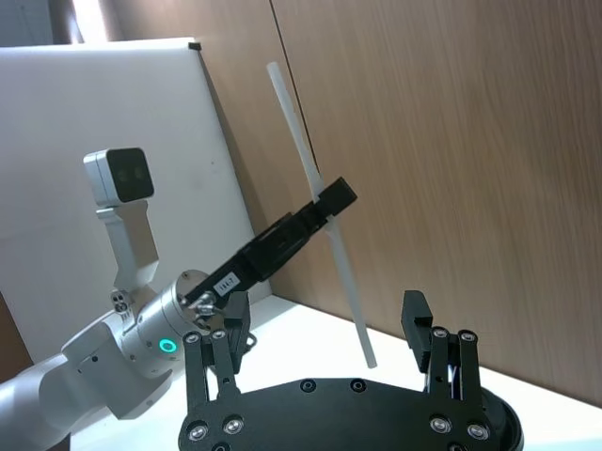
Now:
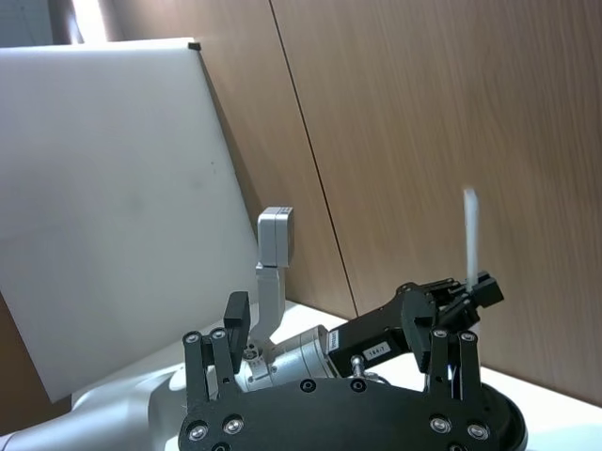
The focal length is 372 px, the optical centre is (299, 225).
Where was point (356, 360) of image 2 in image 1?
moved
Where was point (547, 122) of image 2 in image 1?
[547, 122]
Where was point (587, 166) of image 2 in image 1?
[587, 166]
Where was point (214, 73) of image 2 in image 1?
[215, 73]
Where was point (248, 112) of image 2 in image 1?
[248, 112]
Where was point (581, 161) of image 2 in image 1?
[581, 161]
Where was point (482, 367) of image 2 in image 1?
[481, 367]
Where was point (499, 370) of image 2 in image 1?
[498, 370]
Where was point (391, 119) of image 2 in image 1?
[391, 119]
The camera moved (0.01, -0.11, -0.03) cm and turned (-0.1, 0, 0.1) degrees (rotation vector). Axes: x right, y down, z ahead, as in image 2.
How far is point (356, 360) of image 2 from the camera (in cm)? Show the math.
Match in image 1: it moved, so can't triangulate
Estimated depth ~ 29.7 cm
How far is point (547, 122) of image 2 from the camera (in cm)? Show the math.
Match in image 1: (547, 122)
Lens distortion: small
Corrected for the turn = (547, 122) rotated by (0.1, 0, -0.1) degrees = (547, 121)
Disparity in y = 121 - 122 = -1 px, too small to triangulate
Estimated depth ~ 31.6 cm
